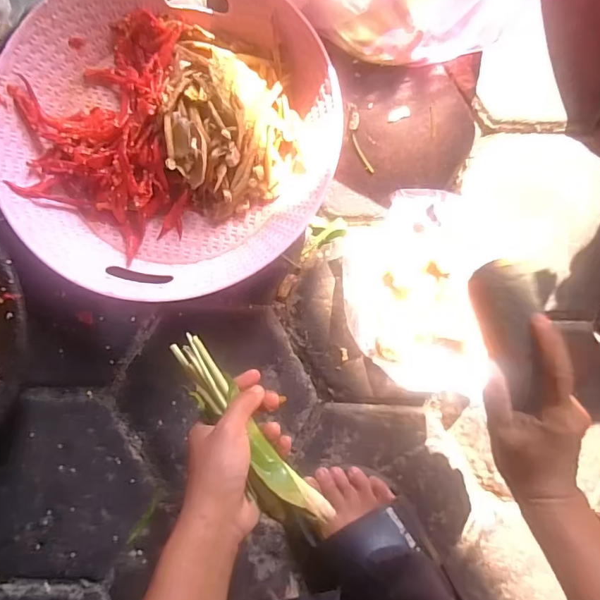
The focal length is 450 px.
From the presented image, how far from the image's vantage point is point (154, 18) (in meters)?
0.47

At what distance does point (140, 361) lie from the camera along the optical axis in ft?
1.63

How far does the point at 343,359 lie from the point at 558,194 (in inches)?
11.56

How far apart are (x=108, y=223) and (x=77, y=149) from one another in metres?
0.08

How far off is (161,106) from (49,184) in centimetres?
14.6

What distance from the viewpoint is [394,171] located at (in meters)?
0.50

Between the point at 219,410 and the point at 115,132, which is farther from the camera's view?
the point at 115,132

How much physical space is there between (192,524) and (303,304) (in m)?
0.26

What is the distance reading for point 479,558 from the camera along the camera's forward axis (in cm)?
48.5

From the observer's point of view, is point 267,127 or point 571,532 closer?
point 571,532

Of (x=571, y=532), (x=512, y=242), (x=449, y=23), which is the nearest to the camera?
(x=571, y=532)

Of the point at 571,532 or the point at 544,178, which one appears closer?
the point at 571,532

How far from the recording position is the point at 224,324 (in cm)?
49.3

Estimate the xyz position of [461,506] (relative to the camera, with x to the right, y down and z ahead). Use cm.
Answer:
(17.5, 22.4, 49.3)

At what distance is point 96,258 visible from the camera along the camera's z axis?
46.2 cm

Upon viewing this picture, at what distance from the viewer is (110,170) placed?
0.46 m

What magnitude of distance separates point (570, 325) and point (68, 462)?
0.56 m

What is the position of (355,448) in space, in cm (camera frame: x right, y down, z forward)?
(6.0, 16.2, 49.3)

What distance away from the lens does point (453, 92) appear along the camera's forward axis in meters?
0.49

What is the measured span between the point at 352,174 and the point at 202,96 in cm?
17.7

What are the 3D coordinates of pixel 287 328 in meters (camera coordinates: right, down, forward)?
(-0.015, 0.032, 0.507)

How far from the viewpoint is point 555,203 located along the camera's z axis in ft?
1.62

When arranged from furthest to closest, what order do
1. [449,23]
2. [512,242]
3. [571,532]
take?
[512,242] > [449,23] > [571,532]
